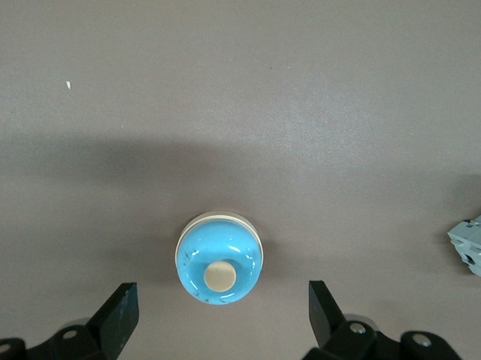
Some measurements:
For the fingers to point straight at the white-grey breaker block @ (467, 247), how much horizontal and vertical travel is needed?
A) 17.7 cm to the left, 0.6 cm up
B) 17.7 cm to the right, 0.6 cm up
B
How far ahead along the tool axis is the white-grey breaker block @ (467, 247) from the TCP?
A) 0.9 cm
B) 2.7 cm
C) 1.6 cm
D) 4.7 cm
D
